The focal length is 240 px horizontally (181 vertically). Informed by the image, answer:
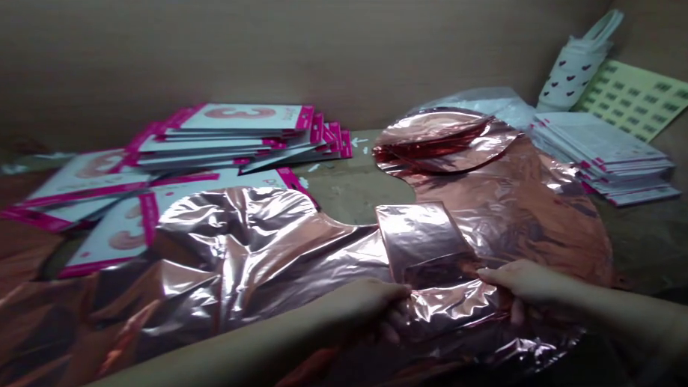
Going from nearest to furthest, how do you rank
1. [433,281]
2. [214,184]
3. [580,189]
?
[433,281] → [580,189] → [214,184]

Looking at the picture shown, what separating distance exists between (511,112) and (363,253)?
1.578 ft

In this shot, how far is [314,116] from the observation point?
559mm

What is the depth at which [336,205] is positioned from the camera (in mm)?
425

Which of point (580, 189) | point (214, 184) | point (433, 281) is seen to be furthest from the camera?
point (214, 184)

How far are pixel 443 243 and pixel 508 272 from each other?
98 millimetres

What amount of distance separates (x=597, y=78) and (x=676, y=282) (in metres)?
0.535

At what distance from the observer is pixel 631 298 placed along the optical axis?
0.122 metres

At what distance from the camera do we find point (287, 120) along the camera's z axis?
1.635 feet

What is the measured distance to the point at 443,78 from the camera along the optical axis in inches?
19.97

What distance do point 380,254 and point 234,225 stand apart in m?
0.209

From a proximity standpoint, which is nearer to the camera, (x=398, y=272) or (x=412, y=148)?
(x=398, y=272)

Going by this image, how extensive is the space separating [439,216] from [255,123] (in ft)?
1.212

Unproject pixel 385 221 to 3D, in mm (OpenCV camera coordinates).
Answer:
(58, 53, 348)

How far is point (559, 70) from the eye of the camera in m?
0.400

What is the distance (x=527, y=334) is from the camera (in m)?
0.193

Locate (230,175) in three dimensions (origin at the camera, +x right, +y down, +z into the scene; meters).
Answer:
(-0.178, -0.038, 0.508)

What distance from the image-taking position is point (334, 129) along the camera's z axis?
0.569 metres

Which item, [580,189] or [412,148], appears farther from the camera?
[412,148]

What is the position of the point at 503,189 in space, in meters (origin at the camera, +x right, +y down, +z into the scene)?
(0.276, -0.012, 0.370)

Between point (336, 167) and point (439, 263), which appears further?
point (336, 167)

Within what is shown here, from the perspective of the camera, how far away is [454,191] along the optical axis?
15.31 inches

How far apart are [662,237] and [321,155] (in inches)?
24.06
